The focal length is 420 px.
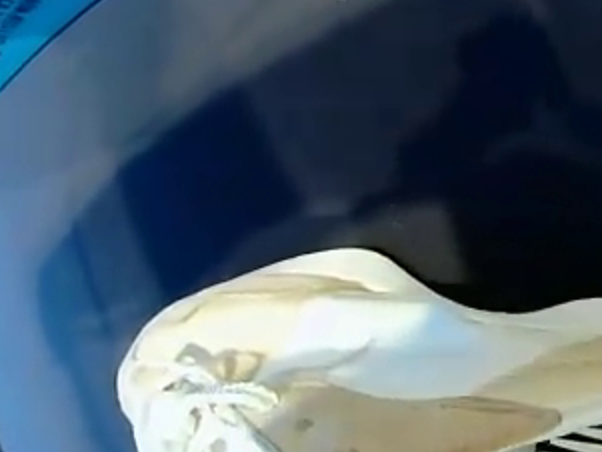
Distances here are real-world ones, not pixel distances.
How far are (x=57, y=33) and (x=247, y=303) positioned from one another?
1.162 ft

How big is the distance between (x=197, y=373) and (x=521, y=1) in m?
0.19

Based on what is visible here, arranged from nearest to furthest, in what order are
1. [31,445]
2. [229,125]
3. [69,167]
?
[229,125], [69,167], [31,445]

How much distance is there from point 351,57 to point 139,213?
0.16 metres

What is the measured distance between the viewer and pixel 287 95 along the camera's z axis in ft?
0.65

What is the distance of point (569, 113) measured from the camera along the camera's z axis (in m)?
0.13

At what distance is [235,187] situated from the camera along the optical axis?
0.21 m

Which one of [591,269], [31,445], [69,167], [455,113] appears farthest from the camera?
[31,445]

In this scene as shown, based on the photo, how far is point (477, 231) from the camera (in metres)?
0.15

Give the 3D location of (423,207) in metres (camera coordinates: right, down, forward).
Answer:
(0.048, -0.009, 0.165)

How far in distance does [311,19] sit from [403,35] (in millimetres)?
48

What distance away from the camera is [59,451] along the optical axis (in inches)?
15.17

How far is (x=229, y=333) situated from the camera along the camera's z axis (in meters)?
0.15

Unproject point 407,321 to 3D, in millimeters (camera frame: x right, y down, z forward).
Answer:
(29, 26, 111)

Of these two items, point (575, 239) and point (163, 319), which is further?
point (163, 319)

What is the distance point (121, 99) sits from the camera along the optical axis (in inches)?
10.56

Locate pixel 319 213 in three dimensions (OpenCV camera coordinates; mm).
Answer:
(8, -6, 190)

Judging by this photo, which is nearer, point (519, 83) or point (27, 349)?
point (519, 83)

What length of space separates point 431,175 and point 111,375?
0.27 metres

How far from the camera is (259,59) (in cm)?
20.6

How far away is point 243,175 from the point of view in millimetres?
213

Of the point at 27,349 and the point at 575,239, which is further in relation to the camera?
the point at 27,349

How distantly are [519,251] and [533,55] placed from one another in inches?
3.12
